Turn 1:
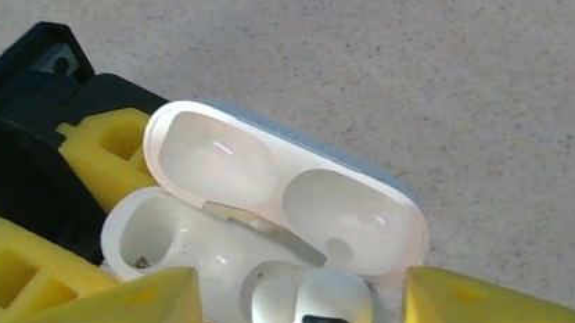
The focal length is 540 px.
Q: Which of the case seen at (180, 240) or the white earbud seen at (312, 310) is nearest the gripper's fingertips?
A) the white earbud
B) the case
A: A
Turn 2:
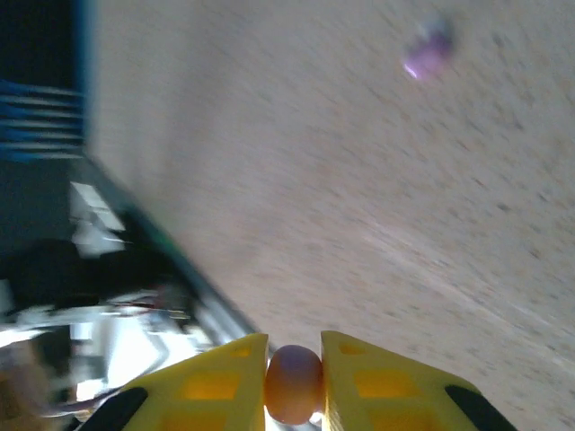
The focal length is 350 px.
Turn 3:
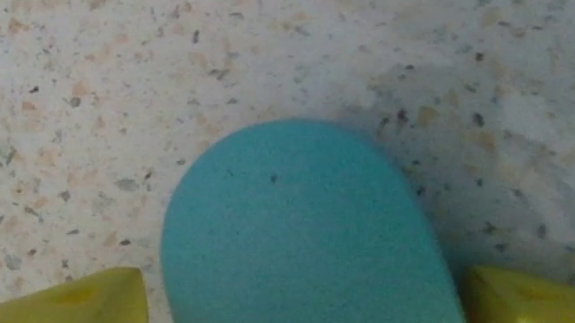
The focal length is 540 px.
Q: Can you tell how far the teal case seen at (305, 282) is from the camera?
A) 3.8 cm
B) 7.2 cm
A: B
